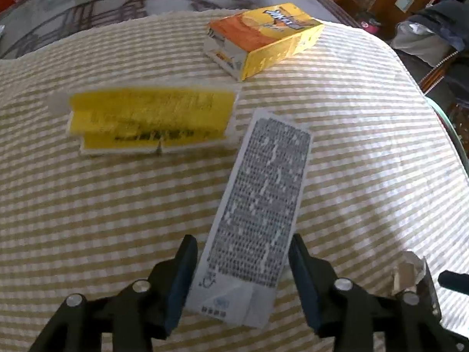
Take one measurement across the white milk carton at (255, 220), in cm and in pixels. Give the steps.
True size: about 3.6 cm
Edge pixels: (218, 207), (293, 234)
Apparent size = sqrt((293 - 218)^2 + (234 - 207)^2) = 80 px
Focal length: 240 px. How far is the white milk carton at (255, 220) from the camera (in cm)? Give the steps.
Depth = focal length * true size / apparent size = 240 * 3.6 / 80 = 10.8 cm
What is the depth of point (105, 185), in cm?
14.9
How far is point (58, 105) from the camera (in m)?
0.162
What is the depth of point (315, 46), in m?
0.254
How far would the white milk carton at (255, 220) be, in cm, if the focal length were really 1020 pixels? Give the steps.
Depth = focal length * true size / apparent size = 1020 * 3.6 / 80 = 45.9 cm
